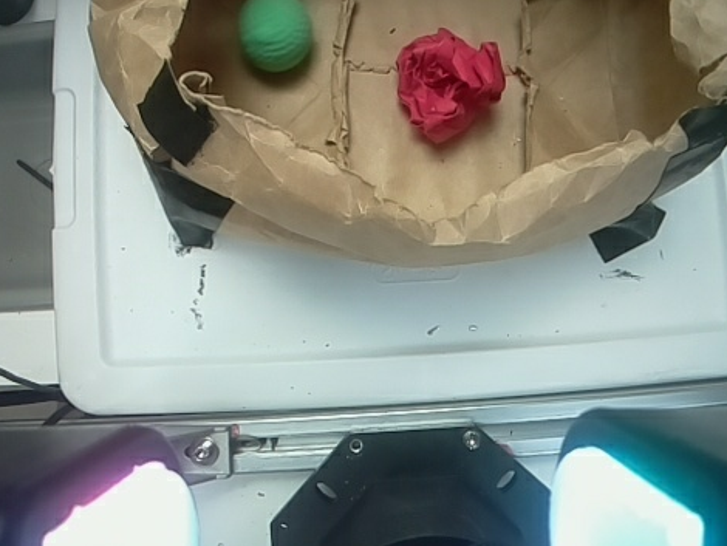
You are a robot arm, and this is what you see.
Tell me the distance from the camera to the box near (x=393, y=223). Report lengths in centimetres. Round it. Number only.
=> 16
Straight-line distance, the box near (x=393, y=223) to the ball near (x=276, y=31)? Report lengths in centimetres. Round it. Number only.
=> 18
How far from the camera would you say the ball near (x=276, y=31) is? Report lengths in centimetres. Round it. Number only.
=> 28
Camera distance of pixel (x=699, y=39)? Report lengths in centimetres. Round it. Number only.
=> 20
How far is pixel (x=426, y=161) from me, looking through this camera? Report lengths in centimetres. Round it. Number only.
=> 30
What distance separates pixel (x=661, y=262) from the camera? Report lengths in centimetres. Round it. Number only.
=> 30
